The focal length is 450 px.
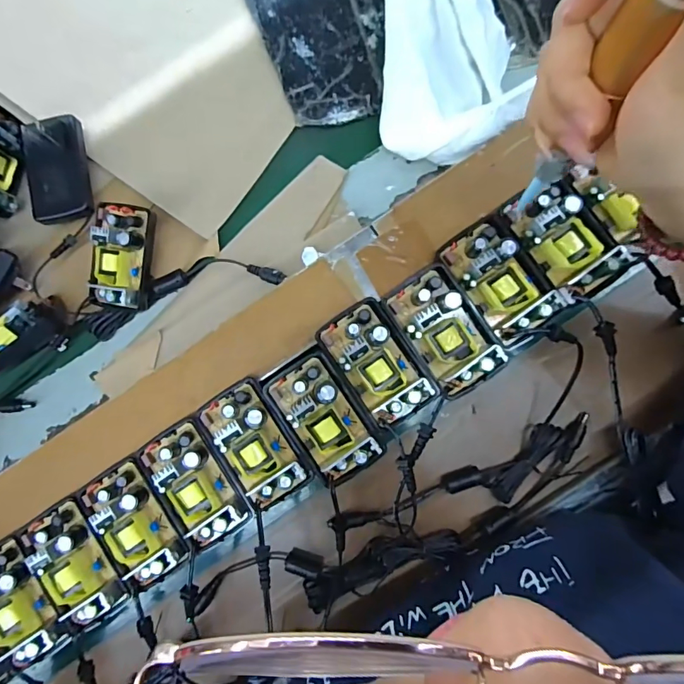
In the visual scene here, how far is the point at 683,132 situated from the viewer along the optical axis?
161mm

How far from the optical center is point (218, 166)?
0.381 meters

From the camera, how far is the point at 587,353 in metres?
0.371

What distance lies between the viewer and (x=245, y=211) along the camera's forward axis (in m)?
0.375

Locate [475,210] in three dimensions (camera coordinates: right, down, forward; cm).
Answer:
(9.1, -9.0, 32.4)

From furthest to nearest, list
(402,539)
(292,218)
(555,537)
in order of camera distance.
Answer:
(292,218) > (402,539) > (555,537)

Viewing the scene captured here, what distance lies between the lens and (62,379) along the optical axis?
1.171 feet

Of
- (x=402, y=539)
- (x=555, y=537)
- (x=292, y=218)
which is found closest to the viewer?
(x=555, y=537)

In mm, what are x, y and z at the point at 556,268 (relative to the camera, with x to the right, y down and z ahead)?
(140, -47, 311)

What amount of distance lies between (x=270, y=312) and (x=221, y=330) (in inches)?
1.45

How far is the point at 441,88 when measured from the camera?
369 mm

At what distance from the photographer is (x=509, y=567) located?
0.281 meters

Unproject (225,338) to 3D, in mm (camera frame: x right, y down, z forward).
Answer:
(-84, -2, 313)

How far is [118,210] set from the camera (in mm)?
348

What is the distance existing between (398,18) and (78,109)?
0.875 feet

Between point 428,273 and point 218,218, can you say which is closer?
point 428,273

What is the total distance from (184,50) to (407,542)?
44.3 cm

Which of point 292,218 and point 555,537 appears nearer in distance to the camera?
point 555,537

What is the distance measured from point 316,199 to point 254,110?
9.8 centimetres

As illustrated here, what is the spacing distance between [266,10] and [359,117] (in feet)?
0.395

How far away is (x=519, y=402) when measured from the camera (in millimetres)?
366

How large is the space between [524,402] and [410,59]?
0.911ft
